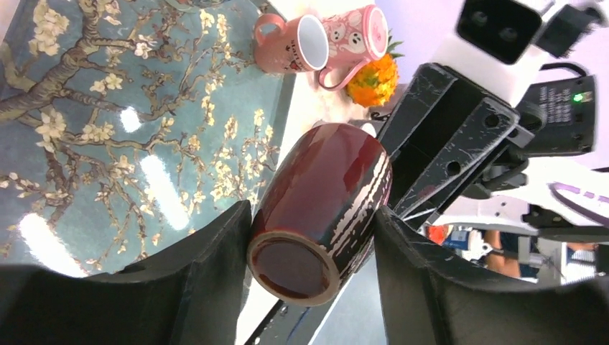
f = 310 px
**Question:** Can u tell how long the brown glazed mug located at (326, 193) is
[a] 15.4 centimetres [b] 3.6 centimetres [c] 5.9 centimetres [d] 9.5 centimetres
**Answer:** [d]

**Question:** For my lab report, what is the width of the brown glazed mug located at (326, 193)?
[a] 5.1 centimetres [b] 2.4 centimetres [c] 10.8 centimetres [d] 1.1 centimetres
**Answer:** [a]

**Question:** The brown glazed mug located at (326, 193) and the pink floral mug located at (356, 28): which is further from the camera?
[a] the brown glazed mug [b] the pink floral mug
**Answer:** [b]

